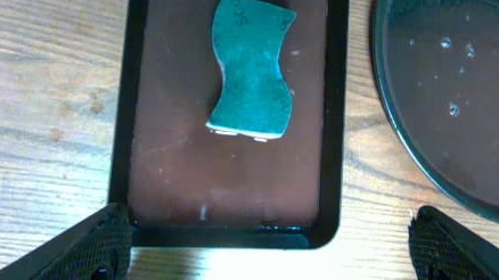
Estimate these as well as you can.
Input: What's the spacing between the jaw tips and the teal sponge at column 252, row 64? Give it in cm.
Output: 23.0
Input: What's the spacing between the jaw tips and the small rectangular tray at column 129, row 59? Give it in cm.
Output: 25.4
